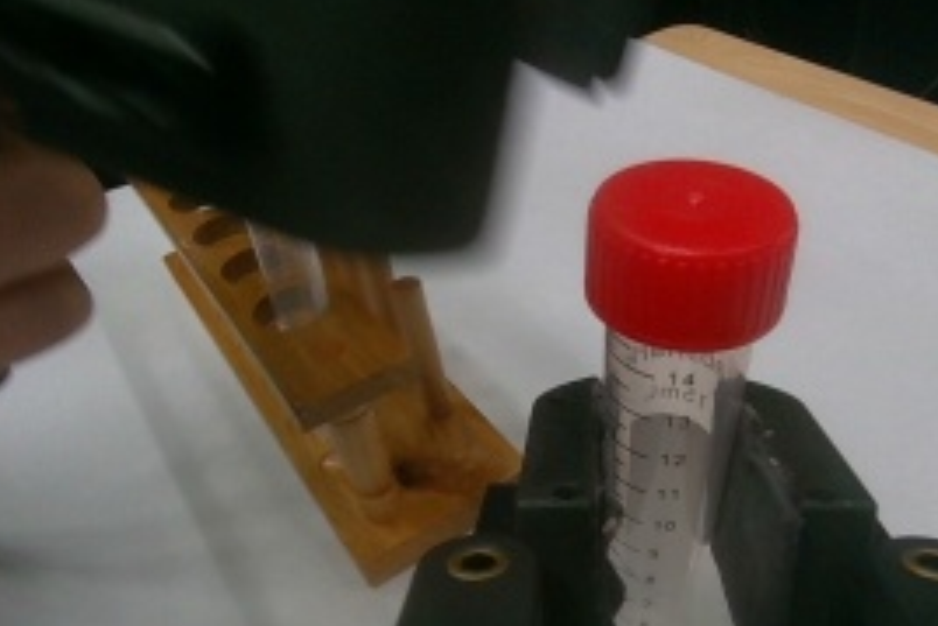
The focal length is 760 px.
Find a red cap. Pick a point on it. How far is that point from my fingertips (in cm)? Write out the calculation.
Where the fingertips would meet: pixel (646, 462), depth ≈ 11.2 cm
Red cap: pixel (694, 222), depth ≈ 6.6 cm
Forward = object depth - fingertip depth = 6.6 - 11.2 = -4.6 cm
Right of the fingertips ≈ 0.0 cm
Down from the fingertips ≈ -2.4 cm
Straight-line distance = √(forward² + right² + down²) = √((-4.6)² + 0.0² + (-2.4)²) = 5.2 cm
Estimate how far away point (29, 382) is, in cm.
34.5
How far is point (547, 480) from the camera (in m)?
0.077
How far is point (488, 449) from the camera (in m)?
0.279
